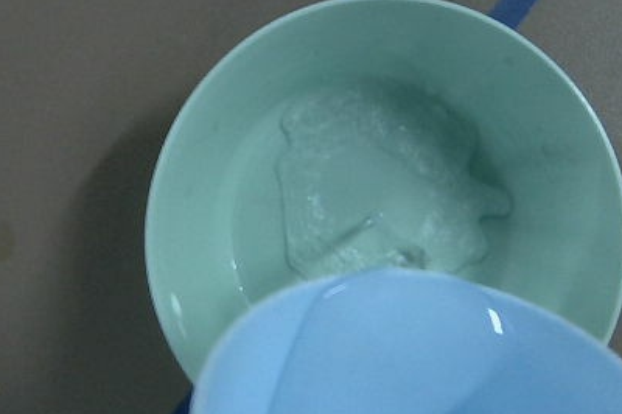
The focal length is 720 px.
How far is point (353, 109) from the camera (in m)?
0.22
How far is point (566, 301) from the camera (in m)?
0.19
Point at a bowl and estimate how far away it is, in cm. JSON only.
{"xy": [380, 129], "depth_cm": 21.8}
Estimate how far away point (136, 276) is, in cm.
21.5
